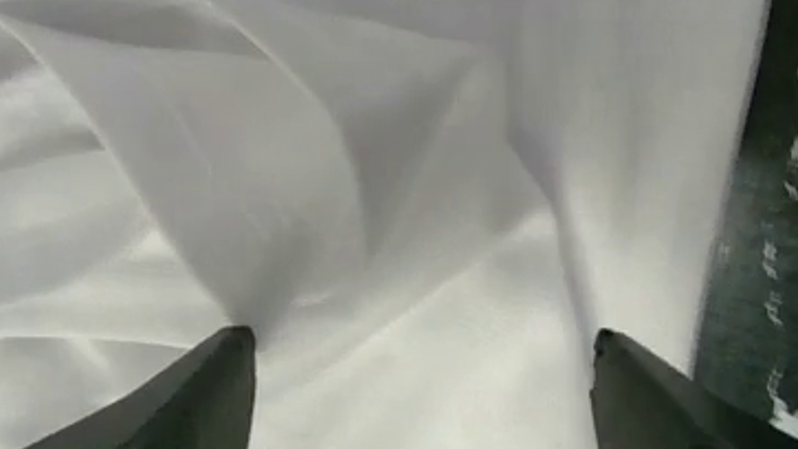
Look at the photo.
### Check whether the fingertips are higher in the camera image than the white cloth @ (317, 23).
No

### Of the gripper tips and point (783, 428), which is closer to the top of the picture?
The gripper tips

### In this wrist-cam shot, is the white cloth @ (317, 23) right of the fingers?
No

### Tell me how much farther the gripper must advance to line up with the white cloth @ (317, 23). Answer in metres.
Approximately 0.049 metres

